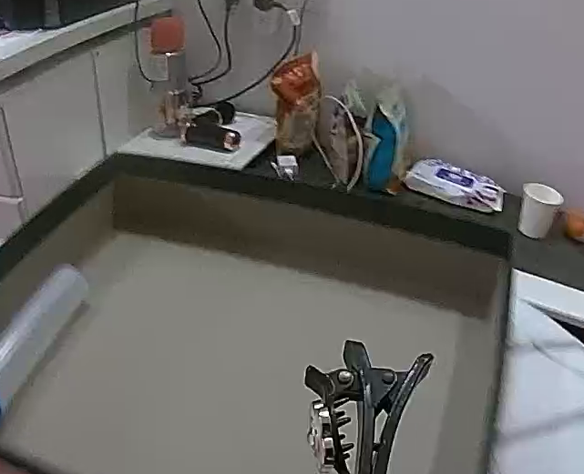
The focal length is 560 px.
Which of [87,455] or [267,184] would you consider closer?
[87,455]

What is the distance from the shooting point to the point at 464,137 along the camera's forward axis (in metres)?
1.104

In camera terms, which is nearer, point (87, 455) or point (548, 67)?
point (87, 455)

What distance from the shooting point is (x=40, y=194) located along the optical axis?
986 millimetres

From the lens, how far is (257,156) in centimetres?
115.6

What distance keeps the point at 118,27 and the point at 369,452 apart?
1.148 meters

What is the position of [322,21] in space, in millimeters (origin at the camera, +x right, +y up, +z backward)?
(54, 454, -1114)

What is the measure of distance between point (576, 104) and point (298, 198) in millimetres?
850

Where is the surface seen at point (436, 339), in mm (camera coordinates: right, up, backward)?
(84, -58, -315)

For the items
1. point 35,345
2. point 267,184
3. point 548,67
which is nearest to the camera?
point 35,345

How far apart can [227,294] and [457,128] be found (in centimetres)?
88.5

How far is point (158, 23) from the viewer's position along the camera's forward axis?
3.480 feet

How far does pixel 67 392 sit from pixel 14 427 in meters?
0.035

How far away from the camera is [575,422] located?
26.5cm

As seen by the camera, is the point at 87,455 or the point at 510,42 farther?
the point at 510,42

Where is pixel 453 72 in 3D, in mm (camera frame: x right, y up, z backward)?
(306, 336, -1051)

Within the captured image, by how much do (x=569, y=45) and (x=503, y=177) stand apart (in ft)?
1.041

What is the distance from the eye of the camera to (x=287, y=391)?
0.280 metres

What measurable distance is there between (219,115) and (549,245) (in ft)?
2.372

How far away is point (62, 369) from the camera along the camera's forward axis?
0.287 metres

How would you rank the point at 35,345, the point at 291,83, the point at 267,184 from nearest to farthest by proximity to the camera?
the point at 35,345 < the point at 267,184 < the point at 291,83

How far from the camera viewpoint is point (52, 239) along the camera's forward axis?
33.7cm

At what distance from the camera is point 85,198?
1.202 feet
